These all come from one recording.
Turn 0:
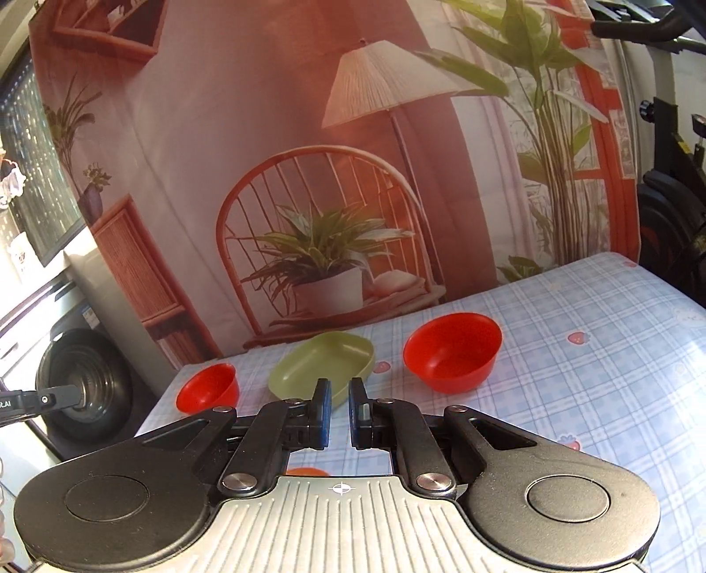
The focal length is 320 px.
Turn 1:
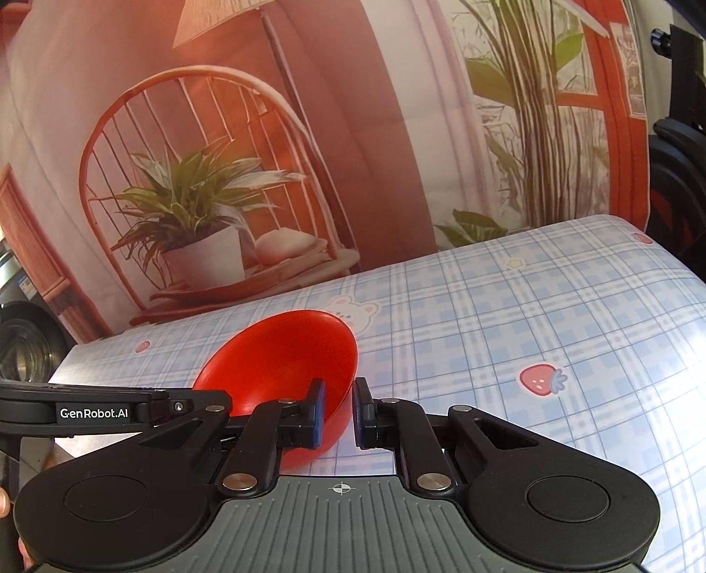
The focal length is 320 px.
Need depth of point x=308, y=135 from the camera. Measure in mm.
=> About 364 mm
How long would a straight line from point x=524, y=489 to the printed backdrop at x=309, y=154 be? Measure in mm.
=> About 408 mm
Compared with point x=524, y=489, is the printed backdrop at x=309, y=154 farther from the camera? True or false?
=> True
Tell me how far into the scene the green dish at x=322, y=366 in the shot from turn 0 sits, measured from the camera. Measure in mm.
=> About 506 mm
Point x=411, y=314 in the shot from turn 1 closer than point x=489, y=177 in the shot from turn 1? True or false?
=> True
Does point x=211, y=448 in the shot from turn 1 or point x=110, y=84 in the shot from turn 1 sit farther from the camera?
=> Point x=110, y=84 in the shot from turn 1
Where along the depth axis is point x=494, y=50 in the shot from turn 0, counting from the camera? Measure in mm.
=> About 391 mm
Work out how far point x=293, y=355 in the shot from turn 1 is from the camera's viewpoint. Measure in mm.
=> About 220 mm
